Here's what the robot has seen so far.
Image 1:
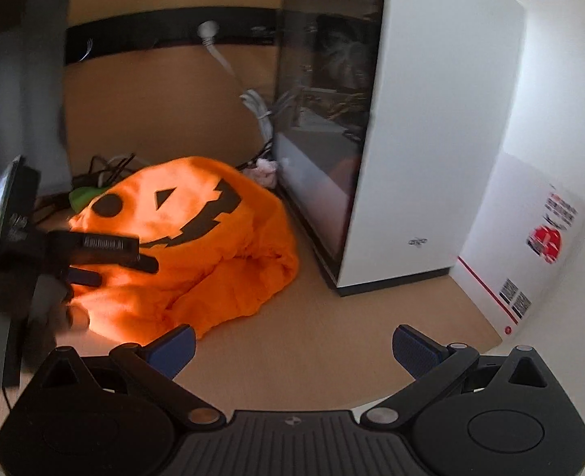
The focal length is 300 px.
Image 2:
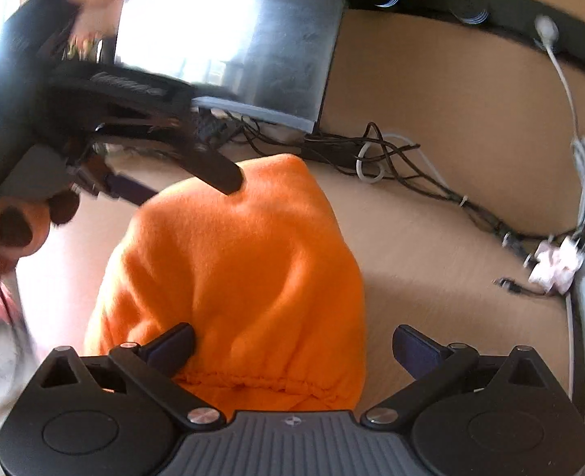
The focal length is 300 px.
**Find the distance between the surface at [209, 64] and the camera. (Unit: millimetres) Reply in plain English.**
The surface at [209, 64] sits about 439 millimetres away.

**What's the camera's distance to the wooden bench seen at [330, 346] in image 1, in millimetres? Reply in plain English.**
Depth: 315 millimetres.

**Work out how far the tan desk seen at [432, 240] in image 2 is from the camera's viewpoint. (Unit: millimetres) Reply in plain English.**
The camera is 352 millimetres from the tan desk seen at [432, 240] in image 2.

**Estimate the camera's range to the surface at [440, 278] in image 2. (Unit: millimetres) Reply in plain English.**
291 millimetres, roughly.

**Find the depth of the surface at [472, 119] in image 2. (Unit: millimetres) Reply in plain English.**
That's 386 millimetres.

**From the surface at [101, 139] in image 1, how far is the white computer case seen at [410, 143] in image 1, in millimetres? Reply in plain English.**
Estimated: 604 millimetres.

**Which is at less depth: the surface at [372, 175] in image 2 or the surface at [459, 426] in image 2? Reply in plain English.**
Closer: the surface at [459, 426] in image 2

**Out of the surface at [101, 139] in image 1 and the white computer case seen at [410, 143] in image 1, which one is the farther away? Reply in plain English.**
The surface at [101, 139] in image 1 is more distant.

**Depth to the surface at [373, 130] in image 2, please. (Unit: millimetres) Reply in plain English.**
Roughly 487 millimetres from the viewpoint.

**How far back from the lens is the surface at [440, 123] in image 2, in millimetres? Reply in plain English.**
424 millimetres or so.

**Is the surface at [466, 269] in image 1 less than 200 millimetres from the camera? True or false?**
false

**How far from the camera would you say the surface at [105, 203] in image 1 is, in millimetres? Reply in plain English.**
Roughly 415 millimetres from the viewpoint.

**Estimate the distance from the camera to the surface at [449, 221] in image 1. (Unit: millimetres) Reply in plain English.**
It's 358 millimetres away.

